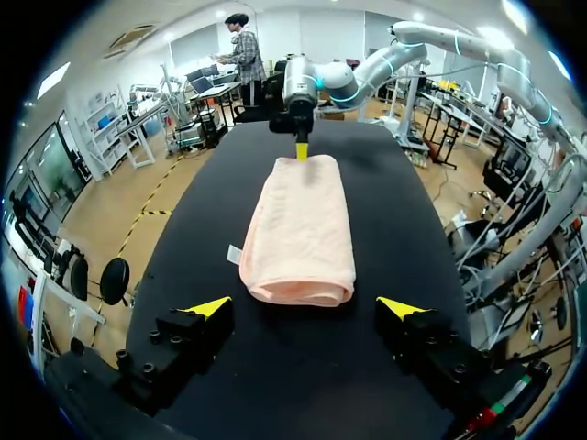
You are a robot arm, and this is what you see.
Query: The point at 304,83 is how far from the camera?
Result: 42.3 centimetres
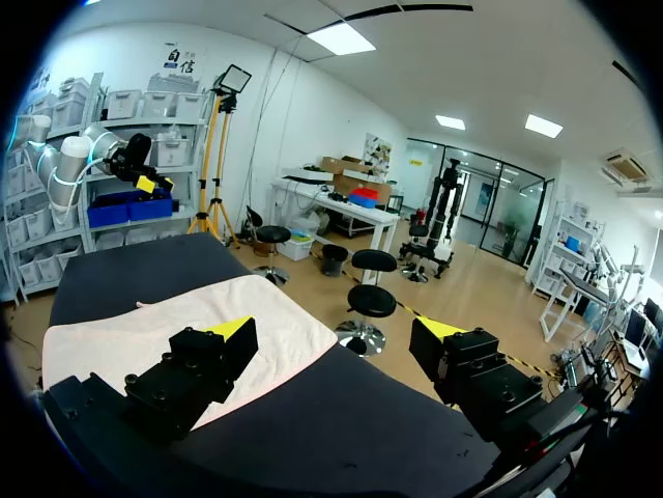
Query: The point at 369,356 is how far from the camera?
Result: 128.2 centimetres
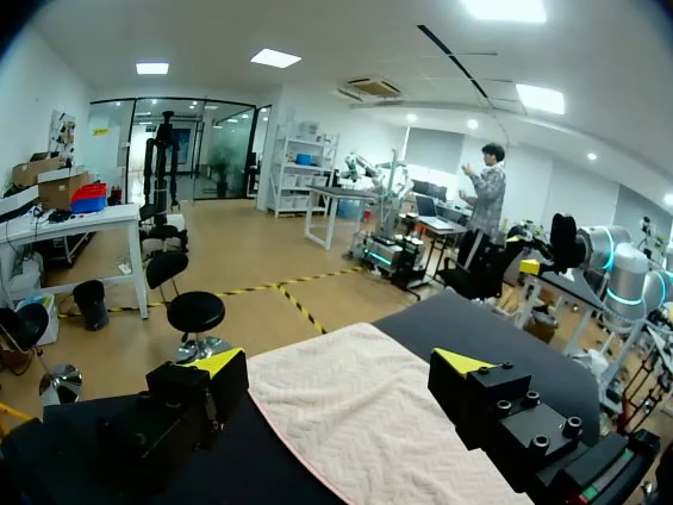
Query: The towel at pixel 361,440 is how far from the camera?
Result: 29.3 centimetres
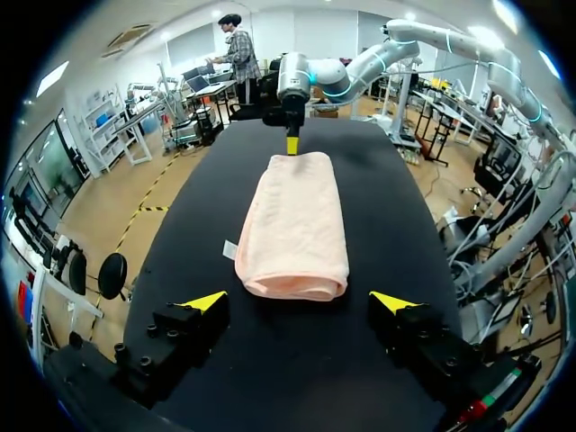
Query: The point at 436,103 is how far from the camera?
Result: 140.6 centimetres
